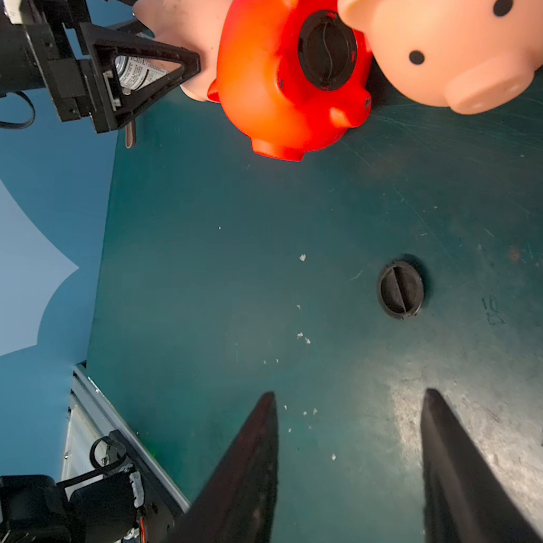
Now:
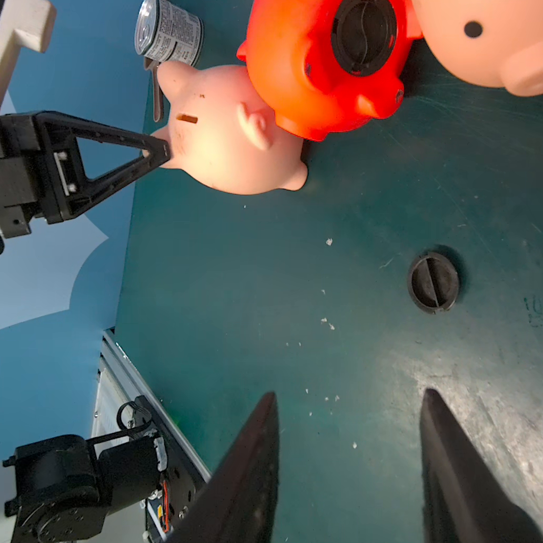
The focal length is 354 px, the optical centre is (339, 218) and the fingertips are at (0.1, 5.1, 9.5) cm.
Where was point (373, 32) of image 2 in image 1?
[335, 49]
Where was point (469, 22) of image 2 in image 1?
[412, 51]
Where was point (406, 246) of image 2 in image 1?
[375, 257]
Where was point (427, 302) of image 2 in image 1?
[395, 309]
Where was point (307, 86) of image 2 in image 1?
[281, 100]
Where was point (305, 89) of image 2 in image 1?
[280, 104]
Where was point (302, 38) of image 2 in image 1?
[271, 57]
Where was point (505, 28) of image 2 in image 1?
[443, 56]
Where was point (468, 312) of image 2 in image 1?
[433, 316]
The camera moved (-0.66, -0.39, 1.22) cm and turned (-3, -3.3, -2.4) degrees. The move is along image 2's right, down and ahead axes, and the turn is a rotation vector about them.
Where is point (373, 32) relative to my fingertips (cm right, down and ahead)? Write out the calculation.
In image 1: (335, 49)
Lens distortion: small, but non-square pixels can throw off triangulation
Estimated depth ≈ 21.6 cm
Right of the camera ≈ 2.1 cm
Down from the camera ≈ -10.5 cm
From the fingertips = (right, down, depth) − fingertips = (2.1, -10.5, 21.6) − (0.1, 5.1, 9.5) = (2.0, -15.6, 12.1) cm
If I closed now, would that point be between the fingertips? no
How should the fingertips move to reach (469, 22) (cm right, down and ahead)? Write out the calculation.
In image 1: (412, 51)
Lens distortion: small
With the camera's turn undone = (412, 51) rotated by (3, 3.3, 2.4) degrees = (443, 29)
Disparity in x = 443 − 469 = -26 px
Pixels from centre = 443 − 339 = 104 px
Depth = (focal length × move right − pixels from centre × move ahead) / disparity = (354 × (-0.66) − 104 × 1.22) / (-26) = (-233.64 − 126.88) / (-26) = -360.52 / (-26) = 13.9 cm
Right of the camera ≈ 5.1 cm
Down from the camera ≈ -7.2 cm
From the fingertips = (right, down, depth) − fingertips = (5.1, -7.2, 13.9) − (0.1, 5.1, 9.5) = (5.0, -12.3, 4.4) cm
If I closed now, would that point be between the fingertips? no
